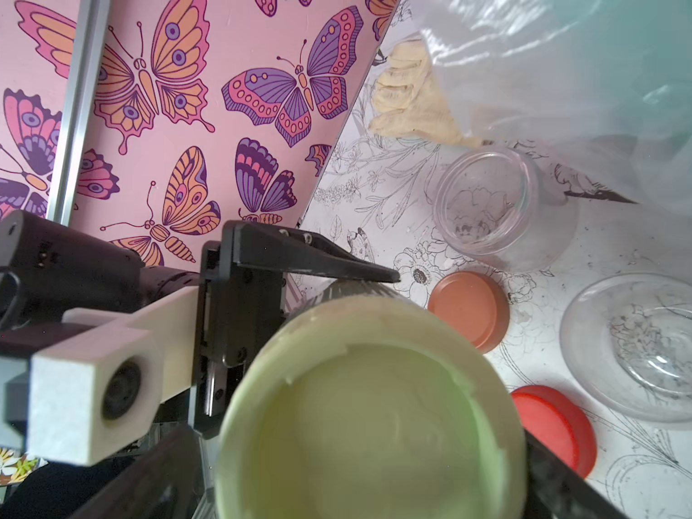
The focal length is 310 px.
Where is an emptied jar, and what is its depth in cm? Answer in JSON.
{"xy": [505, 218], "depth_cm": 21.9}
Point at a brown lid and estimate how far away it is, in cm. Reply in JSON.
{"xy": [468, 300], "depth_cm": 31.9}
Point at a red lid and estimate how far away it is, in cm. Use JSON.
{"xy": [553, 419], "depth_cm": 23.7}
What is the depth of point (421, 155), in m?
0.428
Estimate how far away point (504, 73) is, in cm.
9.7
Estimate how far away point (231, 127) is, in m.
0.580
